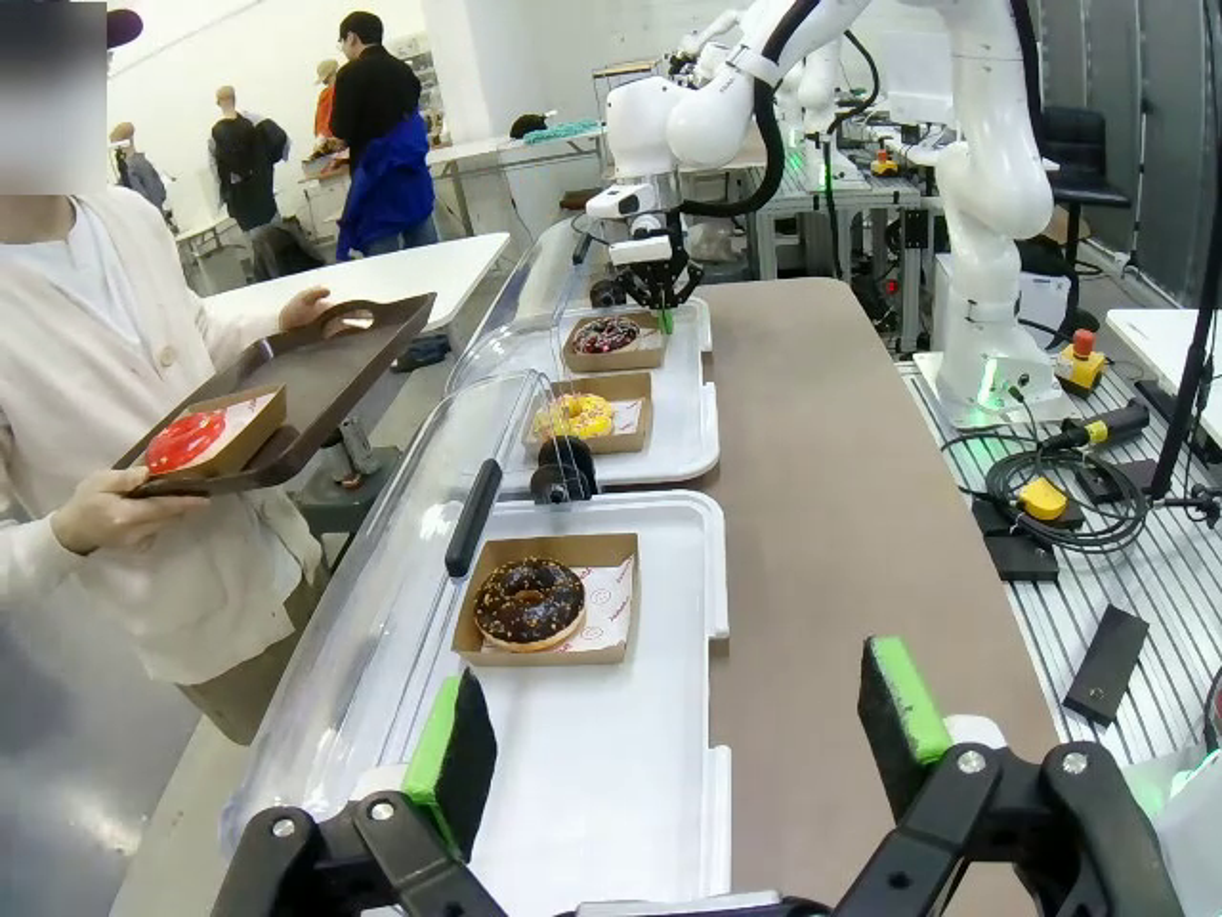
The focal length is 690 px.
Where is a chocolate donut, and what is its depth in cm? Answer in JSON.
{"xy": [531, 600], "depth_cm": 55.7}
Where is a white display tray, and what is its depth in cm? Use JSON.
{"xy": [680, 449], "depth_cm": 73.1}
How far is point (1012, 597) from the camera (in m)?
0.69
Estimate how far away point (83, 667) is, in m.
1.76
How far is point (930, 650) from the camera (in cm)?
48.8
